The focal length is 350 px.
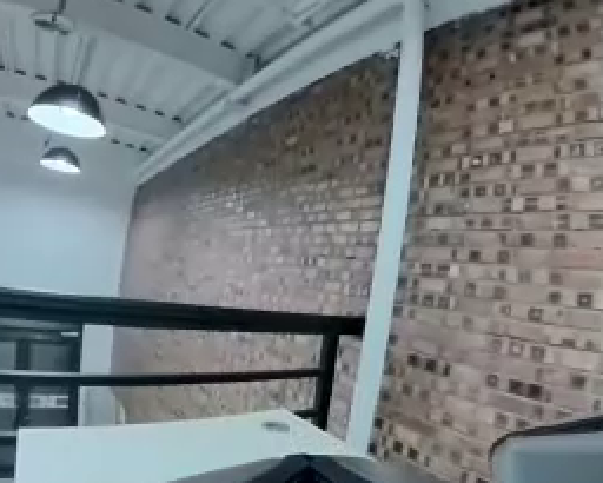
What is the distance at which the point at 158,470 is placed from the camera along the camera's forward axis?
1.509 feet

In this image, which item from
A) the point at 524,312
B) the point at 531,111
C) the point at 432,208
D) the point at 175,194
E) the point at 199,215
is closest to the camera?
the point at 524,312

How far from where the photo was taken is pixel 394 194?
1.332 meters

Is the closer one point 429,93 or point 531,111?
point 531,111

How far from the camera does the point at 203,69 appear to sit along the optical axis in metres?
2.779

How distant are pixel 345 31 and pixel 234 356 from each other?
2122 millimetres

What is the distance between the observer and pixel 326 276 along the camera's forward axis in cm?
179.5

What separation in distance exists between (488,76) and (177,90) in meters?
3.414

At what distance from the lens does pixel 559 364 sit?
888 mm

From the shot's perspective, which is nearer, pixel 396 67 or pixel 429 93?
pixel 429 93

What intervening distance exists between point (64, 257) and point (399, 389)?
546.2 centimetres

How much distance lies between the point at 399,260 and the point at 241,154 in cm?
194.9

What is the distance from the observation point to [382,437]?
1.289m

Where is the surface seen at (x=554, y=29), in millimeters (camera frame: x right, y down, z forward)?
(928, -823, 1087)

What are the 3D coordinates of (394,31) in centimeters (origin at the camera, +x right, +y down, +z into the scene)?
(47.7, -111.2, 173.8)

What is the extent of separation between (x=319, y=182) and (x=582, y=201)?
1318 millimetres

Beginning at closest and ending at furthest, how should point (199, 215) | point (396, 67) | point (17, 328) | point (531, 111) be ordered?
point (531, 111) < point (396, 67) < point (199, 215) < point (17, 328)

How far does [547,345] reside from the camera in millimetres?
931

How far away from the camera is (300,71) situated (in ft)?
7.827

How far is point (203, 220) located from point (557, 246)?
2816 millimetres

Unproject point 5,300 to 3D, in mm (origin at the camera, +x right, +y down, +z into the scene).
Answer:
(-716, 122, 715)

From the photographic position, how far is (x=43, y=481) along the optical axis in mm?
356
